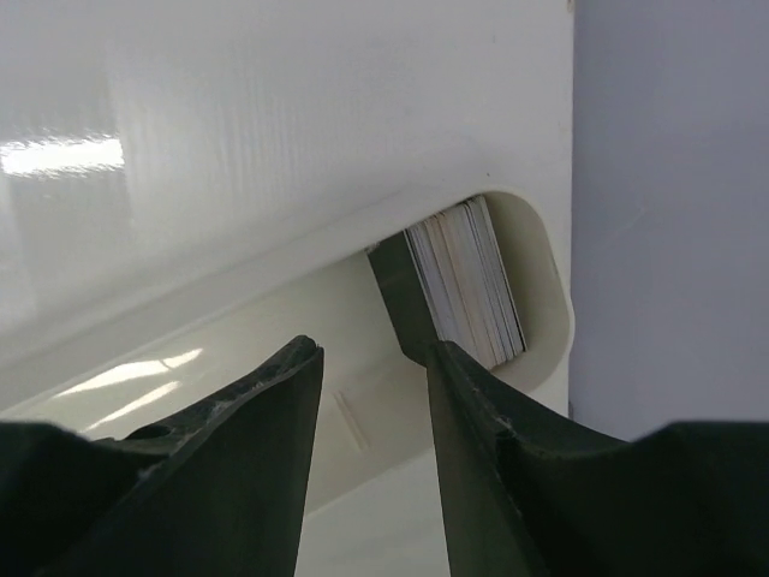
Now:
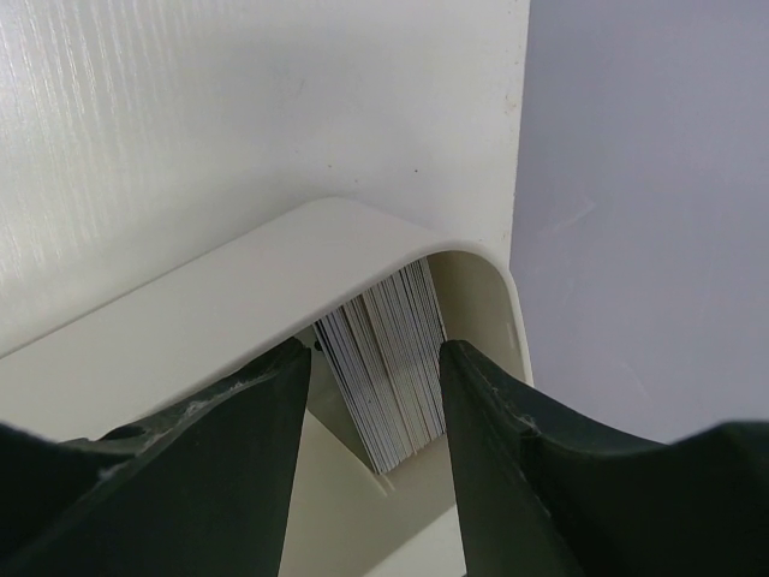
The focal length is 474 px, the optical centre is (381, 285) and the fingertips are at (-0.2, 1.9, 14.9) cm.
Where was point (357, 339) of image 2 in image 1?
[437, 258]
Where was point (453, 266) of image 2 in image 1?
[505, 213]
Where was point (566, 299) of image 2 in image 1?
[625, 289]
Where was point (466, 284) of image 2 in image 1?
[515, 228]
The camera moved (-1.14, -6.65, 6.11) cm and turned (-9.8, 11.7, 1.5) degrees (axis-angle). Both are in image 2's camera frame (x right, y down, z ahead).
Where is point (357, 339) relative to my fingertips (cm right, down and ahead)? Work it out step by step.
Same point in image 1: (437, 258)
Lens distortion: small
With the camera's turn undone = (437, 258) rotated by (9.8, -11.7, -1.5) degrees = (338, 175)
Shift in y = 175 - 339 = -164 px
Pixels from centre = 175 - 285 = -110 px
Depth = (focal length * move down - pixels from centre * move ahead) / shift = (474 * (-6.65) - (-110) * 6.11) / (-164) = (-3152.1 - (-672.1)) / (-164) = -2480 / (-164) = 15.1 cm
Right of the camera = (x - centre x) * depth / focal length = (357 - 381) * 15.1 / 474 = -0.8 cm
Down from the camera = (y - centre y) * depth / focal length = (339 - 285) * 15.1 / 474 = 1.7 cm
Offset = (right, down, depth) - fingertips = (-0.8, 1.7, 15.1) - (-0.2, 1.9, 14.9) = (-0.6, -0.2, 0.2) cm
Between the fingers? yes
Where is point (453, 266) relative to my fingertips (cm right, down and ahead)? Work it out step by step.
Same point in image 1: (505, 213)
Lens distortion: small
With the camera's turn undone = (505, 213) rotated by (9.8, -11.7, -1.5) degrees = (405, 128)
Shift in y = 128 - 266 = -138 px
Pixels from centre = 128 - 285 = -157 px
Depth = (focal length * move down - pixels from centre * move ahead) / shift = (474 * (-6.65) - (-157) * 6.11) / (-138) = (-3152.1 - (-959.27)) / (-138) = -2192.83 / (-138) = 15.9 cm
Right of the camera = (x - centre x) * depth / focal length = (453 - 381) * 15.9 / 474 = 2.4 cm
Down from the camera = (y - centre y) * depth / focal length = (266 - 285) * 15.9 / 474 = -0.6 cm
Offset = (right, down, depth) - fingertips = (2.4, -0.6, 15.9) - (-0.2, 1.9, 14.9) = (2.6, -2.5, 1.0) cm
Between the fingers? no
